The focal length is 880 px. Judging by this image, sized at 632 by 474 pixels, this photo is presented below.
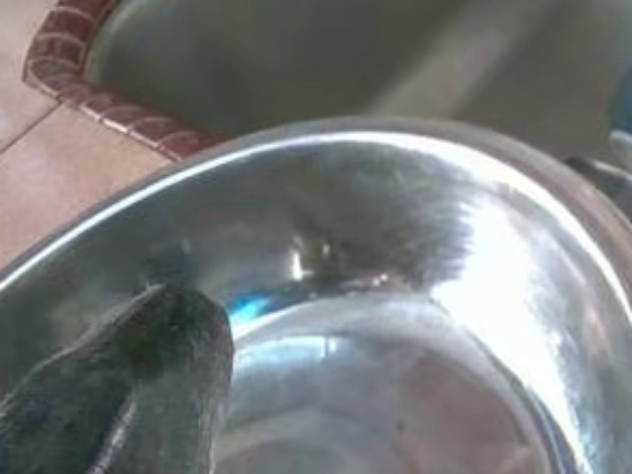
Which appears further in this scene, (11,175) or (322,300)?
(11,175)

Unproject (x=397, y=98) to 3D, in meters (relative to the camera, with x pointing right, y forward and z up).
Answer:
(0.044, 0.459, 0.073)

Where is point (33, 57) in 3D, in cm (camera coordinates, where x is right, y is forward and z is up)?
(-10.4, 35.0, 6.7)

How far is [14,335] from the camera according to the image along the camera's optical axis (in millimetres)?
183

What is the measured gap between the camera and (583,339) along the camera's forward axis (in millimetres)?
116

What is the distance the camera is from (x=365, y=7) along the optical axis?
0.44 m

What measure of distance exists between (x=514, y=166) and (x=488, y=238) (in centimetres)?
1.2

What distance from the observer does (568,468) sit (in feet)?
0.39

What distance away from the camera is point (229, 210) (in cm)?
17.0

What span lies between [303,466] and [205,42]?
0.29 meters

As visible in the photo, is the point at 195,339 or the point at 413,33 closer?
the point at 195,339

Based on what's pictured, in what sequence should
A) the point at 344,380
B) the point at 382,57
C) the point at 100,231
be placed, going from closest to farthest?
1. the point at 344,380
2. the point at 100,231
3. the point at 382,57

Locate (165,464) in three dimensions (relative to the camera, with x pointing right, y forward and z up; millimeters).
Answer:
(-14, 81, -21)

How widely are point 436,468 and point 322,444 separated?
24mm

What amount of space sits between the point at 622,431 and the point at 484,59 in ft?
1.29

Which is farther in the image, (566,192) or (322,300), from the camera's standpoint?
(322,300)

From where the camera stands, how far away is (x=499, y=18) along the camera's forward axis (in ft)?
1.57

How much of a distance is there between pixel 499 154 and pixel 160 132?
15.4cm

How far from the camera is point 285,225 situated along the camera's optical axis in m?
0.17

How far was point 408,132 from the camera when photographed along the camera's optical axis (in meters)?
0.14

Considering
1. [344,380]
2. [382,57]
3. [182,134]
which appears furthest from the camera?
[382,57]

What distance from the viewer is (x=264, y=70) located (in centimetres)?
42.0

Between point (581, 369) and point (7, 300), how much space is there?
11.7cm
